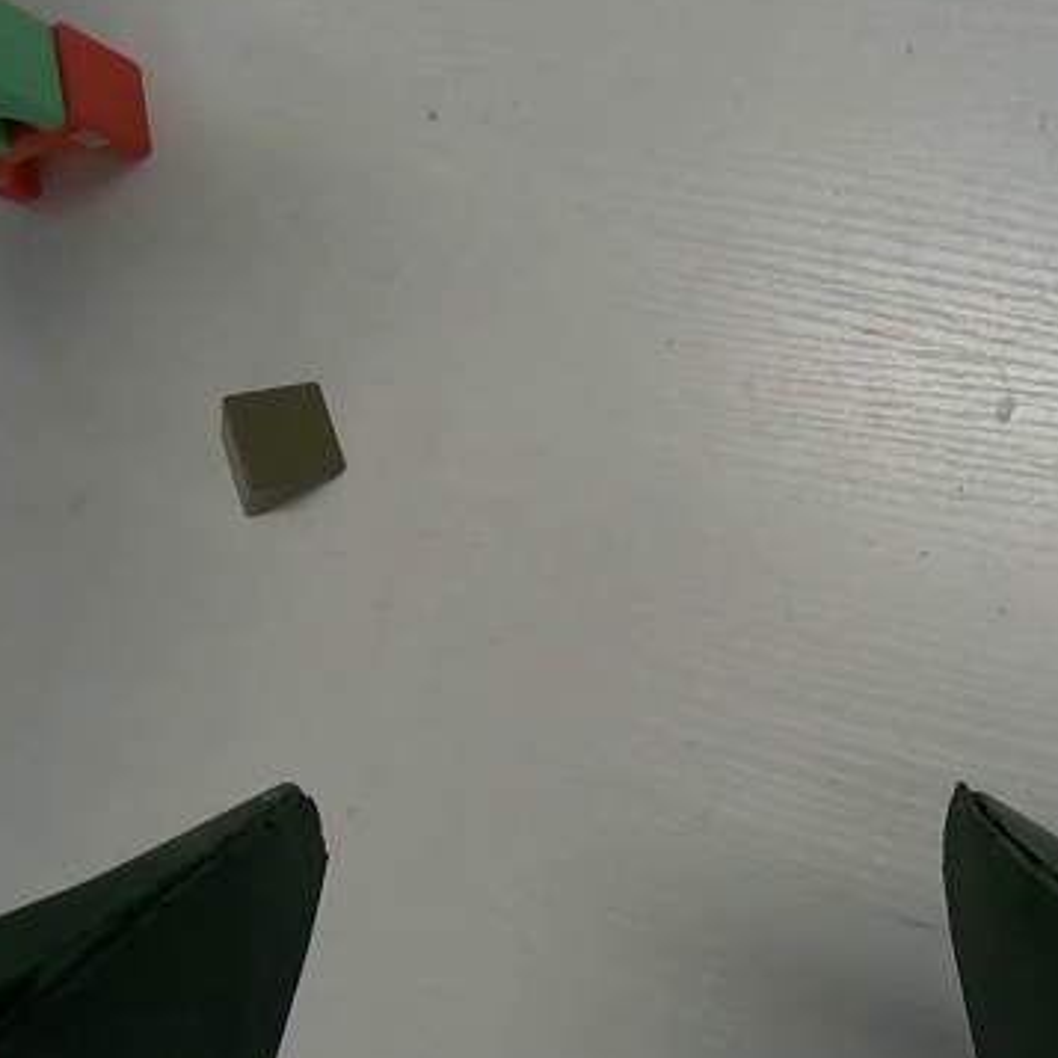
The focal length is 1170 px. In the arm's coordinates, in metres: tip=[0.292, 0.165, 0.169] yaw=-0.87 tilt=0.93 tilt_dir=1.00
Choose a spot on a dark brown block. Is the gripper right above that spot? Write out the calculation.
Dark brown block: pixel (280, 434)
Where the gripper would land: (877, 746)
Gap right in the picture: about -0.176 m
Gap up in the picture: about 0.087 m
Picture right, in the arm's axes = (cos(yaw), sin(yaw)) = (cos(-0.87), sin(-0.87)) = (0.645, -0.764)
Picture up, in the arm's axes = (-sin(yaw), cos(yaw)) = (0.764, 0.645)
Move = gap right * picture right + gap up * picture up = -0.176 * (0.645, -0.764) + 0.087 * (0.764, 0.645) = (-0.047, 0.191) m
New position = tip + move = (0.292, 0.165) + (-0.047, 0.191) = (0.245, 0.356) m
Distance to move = sqrt((-0.047)^2 + 0.191^2) = 0.197 m
Lined up (within 0.02 m)? 0.197 >= 0.02, so no
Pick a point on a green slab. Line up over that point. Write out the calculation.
Green slab: pixel (4, 45)
Where the gripper would land: (877, 746)
Gap right in the picture: about -0.236 m
Gap up in the picture: about 0.191 m
Picture right, in the arm's axes = (cos(yaw), sin(yaw)) = (cos(-0.87), sin(-0.87)) = (0.645, -0.764)
Picture up, in the arm's axes = (-sin(yaw), cos(yaw)) = (0.764, 0.645)
Move = gap right * picture right + gap up * picture up = -0.236 * (0.645, -0.764) + 0.191 * (0.764, 0.645) = (-0.006, 0.303) m
New position = tip + move = (0.292, 0.165) + (-0.006, 0.303) = (0.286, 0.468) m
Distance to move = sqrt((-0.006)^2 + 0.303^2) = 0.303 m
Lined up to begin with (within 0.02 m)? 0.303 >= 0.02, so no
